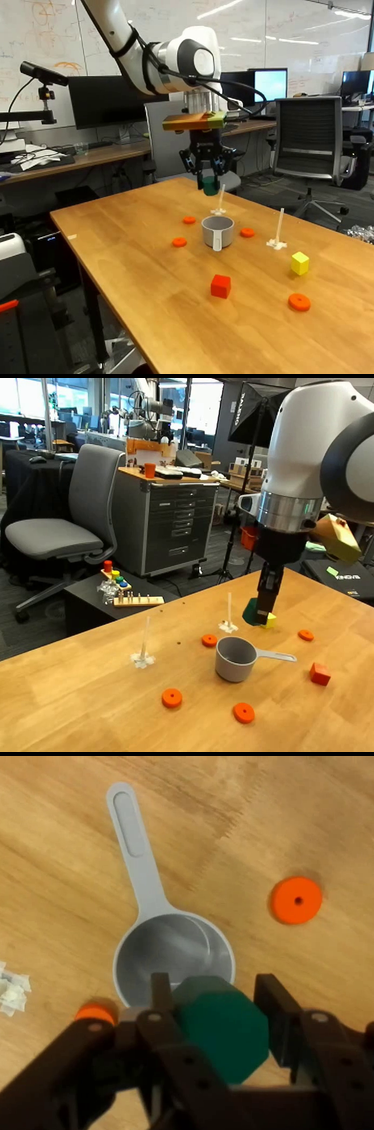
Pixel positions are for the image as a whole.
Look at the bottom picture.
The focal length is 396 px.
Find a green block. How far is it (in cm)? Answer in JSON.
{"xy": [225, 1040], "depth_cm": 14.6}
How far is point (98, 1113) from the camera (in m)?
0.118
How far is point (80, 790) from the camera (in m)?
0.300
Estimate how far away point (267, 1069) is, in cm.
36.3
